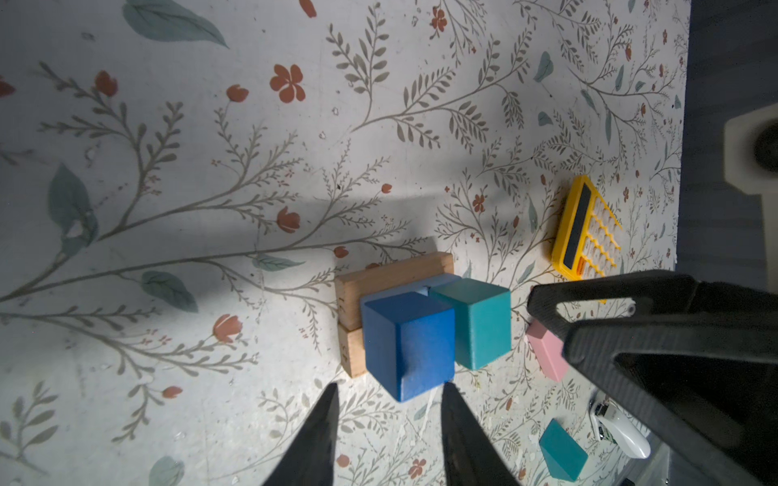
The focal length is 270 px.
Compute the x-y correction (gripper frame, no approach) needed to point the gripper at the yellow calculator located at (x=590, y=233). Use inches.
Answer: 7.7 to the right / 0.9 down
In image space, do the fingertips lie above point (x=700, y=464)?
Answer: yes
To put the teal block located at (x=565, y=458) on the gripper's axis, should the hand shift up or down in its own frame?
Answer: down
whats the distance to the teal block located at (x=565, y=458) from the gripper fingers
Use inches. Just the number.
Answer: 11.3
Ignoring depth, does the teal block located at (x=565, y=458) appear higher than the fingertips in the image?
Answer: no
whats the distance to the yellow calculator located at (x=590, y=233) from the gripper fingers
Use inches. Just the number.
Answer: 10.4
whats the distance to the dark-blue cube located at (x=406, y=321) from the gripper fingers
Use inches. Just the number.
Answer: 1.0
